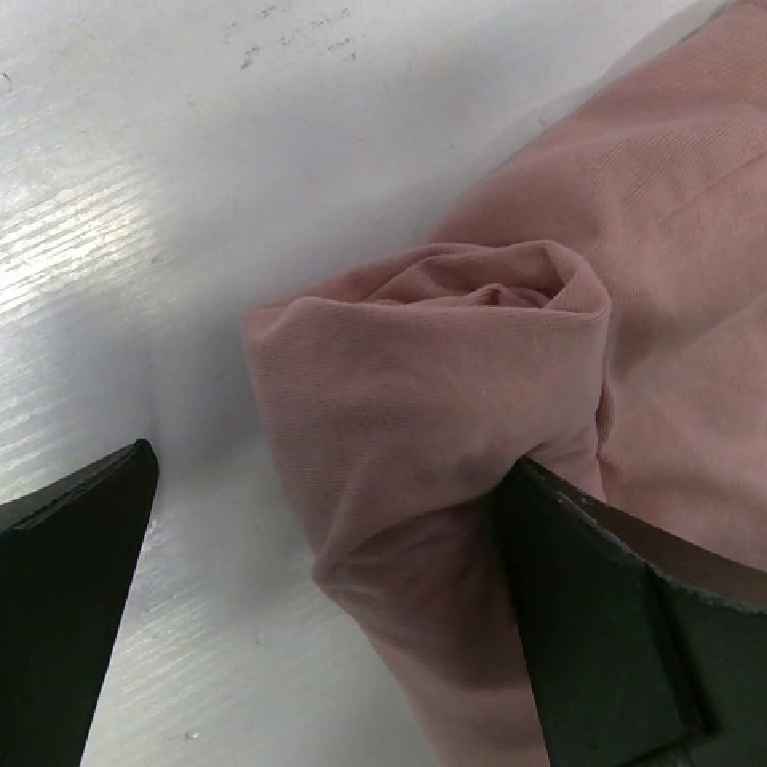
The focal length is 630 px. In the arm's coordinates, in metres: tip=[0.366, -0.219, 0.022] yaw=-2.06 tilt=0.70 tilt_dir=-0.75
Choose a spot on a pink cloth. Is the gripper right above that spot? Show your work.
Pink cloth: at (636, 323)
Where the gripper would land: (319, 461)
Error right in the image ≈ 0.077 m
Error up in the image ≈ 0.033 m
Image right, in the arm's axes = (cos(yaw), sin(yaw)) = (cos(-2.06), sin(-2.06)) = (-0.470, -0.883)
Image up, in the arm's axes = (-sin(yaw), cos(yaw)) = (0.883, -0.470)
Move = error right × image right + error up × image up = 0.077 × (-0.470, -0.883) + 0.033 × (0.883, -0.470) = (-0.007, -0.084) m
Goal = tip + move = (0.366, -0.219) + (-0.007, -0.084) = (0.359, -0.303) m
Distance to move = √((-0.007)² + (-0.084)²) = 0.084 m
Lined up (within 0.02 m)? 0.084 ≥ 0.02, so no
